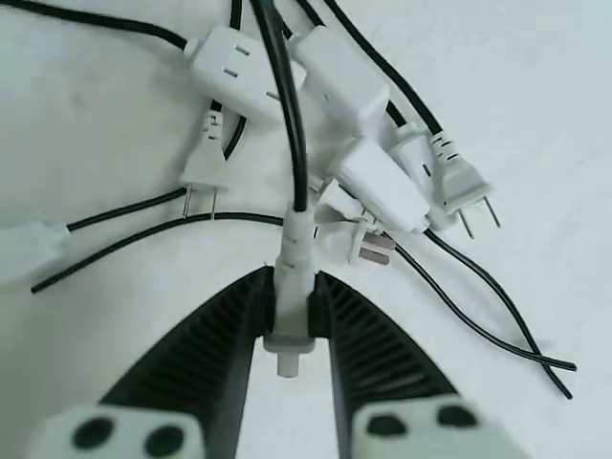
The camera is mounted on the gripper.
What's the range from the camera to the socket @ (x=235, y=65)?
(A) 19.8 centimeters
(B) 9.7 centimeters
(A) 19.8 centimeters
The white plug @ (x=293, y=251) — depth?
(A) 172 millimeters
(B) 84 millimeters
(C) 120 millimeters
(C) 120 millimeters
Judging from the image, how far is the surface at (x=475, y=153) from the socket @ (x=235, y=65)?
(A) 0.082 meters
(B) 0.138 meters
(B) 0.138 meters
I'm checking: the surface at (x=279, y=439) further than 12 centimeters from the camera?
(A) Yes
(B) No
(A) Yes
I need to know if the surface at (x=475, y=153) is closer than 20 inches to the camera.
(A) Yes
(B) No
(A) Yes
